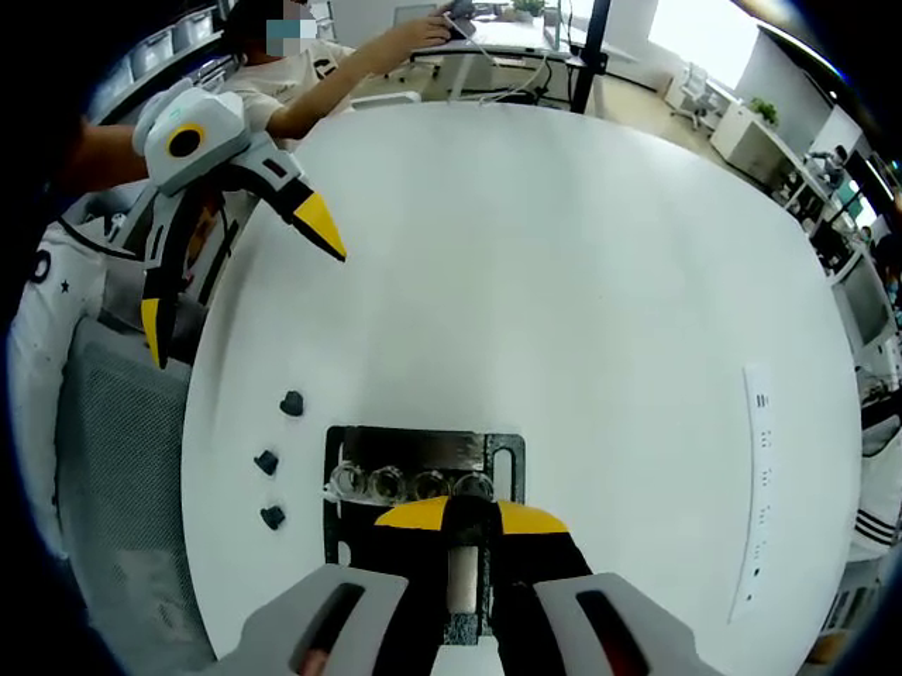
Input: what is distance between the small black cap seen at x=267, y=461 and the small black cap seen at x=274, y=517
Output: 44 mm
